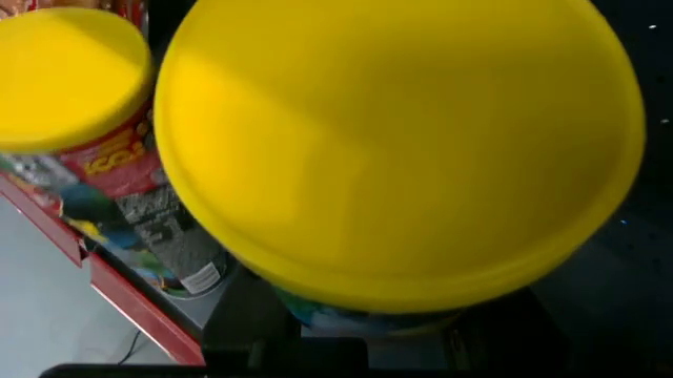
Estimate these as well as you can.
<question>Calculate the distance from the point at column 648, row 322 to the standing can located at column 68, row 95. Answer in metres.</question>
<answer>approx. 0.438 metres</answer>
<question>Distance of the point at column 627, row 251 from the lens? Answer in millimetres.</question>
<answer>approx. 327 millimetres</answer>
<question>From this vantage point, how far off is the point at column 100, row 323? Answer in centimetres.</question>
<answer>approx. 113.2 centimetres</answer>
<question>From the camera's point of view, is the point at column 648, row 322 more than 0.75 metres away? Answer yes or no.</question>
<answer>no</answer>
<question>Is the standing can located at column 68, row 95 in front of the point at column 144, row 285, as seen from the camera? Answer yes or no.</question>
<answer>yes</answer>
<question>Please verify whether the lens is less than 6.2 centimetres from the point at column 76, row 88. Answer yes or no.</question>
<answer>no</answer>
